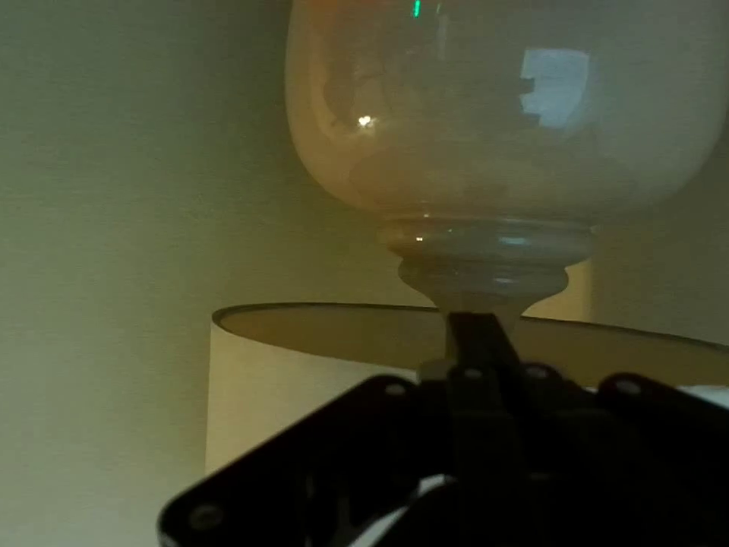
**What's the depth to the surface at (x=628, y=177)?**
The range from the camera to the surface at (x=628, y=177) is 236 mm.

**How far is the surface at (x=694, y=97) away from the surface at (x=10, y=468)?**
The Euclidean distance from the surface at (x=694, y=97) to the surface at (x=10, y=468) measures 569 mm.

**what is distance of the surface at (x=157, y=266) to the camera**
The estimated depth of the surface at (x=157, y=266) from the camera is 472 mm.

**I'm wondering how far the surface at (x=149, y=54) is from the surface at (x=628, y=177).**
In the real scene, the surface at (x=628, y=177) and the surface at (x=149, y=54) are separated by 368 mm, point to point.

**What depth does the camera see the surface at (x=10, y=468) at?**
Looking through the camera, the surface at (x=10, y=468) is about 490 mm away.

**How far is the surface at (x=149, y=54) from me, looking through this camera?**
The distance between the lens and the surface at (x=149, y=54) is 438 mm.

